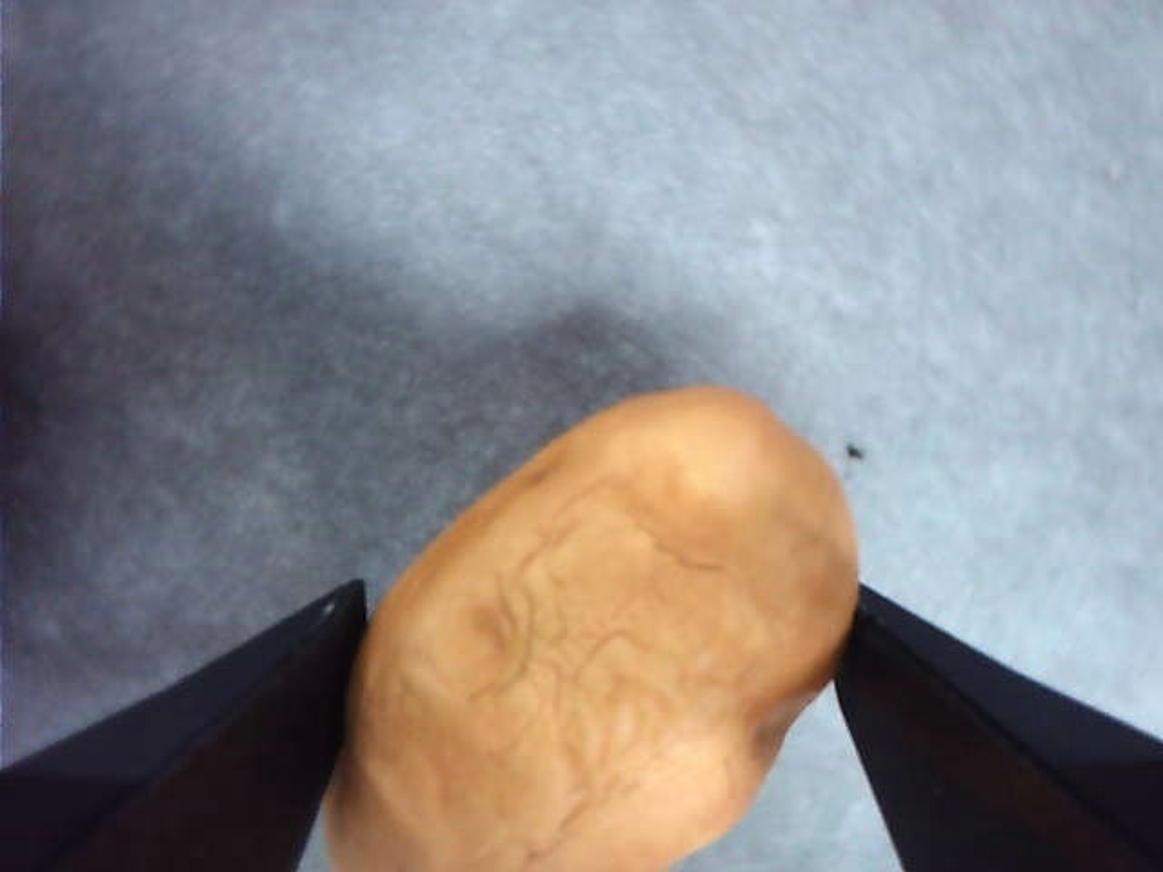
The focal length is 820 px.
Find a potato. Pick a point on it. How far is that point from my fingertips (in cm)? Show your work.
Where the fingertips would meet: at (594, 604), depth ≈ 13.3 cm
Potato: at (587, 671), depth ≈ 9.4 cm
Forward = object depth - fingertip depth = 9.4 - 13.3 = -3.9 cm
Right of the fingertips ≈ -0.1 cm
Down from the fingertips ≈ 0.0 cm
Distance = sqrt(forward^2 + right^2 + down^2) = sqrt((-3.9)^2 + (-0.1)^2 + 0.0^2) = 3.9 cm
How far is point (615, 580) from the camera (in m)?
0.10
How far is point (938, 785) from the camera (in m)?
0.10
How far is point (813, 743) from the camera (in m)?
0.17
